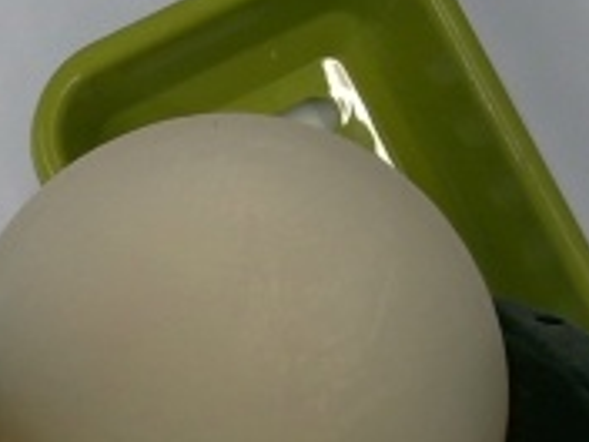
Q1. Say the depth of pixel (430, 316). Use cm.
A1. It's 8.1cm away.

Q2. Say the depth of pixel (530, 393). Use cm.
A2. It's 8.6cm away.

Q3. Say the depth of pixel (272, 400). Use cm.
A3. It's 7.4cm away.

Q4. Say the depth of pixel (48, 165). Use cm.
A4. It's 14.6cm away.

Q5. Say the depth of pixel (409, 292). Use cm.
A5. It's 8.0cm away.

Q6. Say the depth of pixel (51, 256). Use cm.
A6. It's 7.5cm away.

